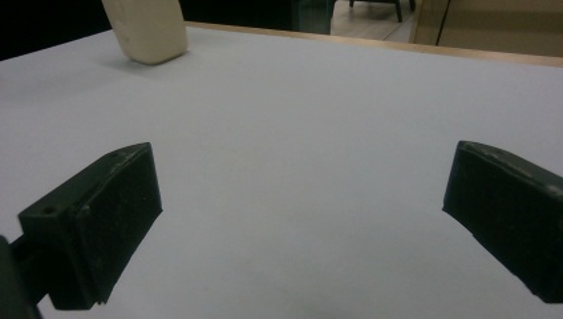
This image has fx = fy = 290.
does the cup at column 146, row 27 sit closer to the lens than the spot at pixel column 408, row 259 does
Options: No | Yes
No
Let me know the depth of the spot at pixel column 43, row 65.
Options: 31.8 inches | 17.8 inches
17.8 inches
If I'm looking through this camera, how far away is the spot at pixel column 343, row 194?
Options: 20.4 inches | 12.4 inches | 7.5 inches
7.5 inches
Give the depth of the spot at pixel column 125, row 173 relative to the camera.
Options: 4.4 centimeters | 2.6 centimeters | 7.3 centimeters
7.3 centimeters
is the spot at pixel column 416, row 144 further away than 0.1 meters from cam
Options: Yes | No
Yes
